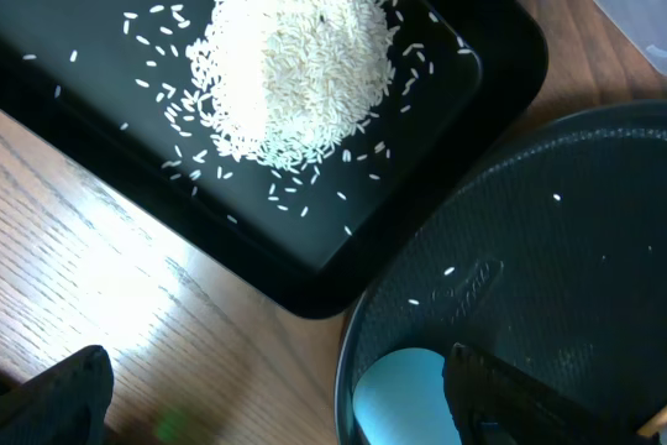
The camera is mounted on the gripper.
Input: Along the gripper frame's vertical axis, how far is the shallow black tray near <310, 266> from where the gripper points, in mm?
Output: Down 63 millimetres.
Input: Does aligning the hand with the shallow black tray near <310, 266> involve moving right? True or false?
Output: True.
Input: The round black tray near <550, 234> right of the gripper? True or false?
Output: True.
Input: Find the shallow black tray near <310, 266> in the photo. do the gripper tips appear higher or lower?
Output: Lower.
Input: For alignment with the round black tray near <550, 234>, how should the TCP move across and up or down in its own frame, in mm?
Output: Right 178 millimetres / down 49 millimetres.
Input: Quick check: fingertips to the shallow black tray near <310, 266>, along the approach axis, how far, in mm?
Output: Roughly 144 millimetres.
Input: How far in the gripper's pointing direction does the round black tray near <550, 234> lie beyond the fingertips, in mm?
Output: Roughly 160 millimetres.
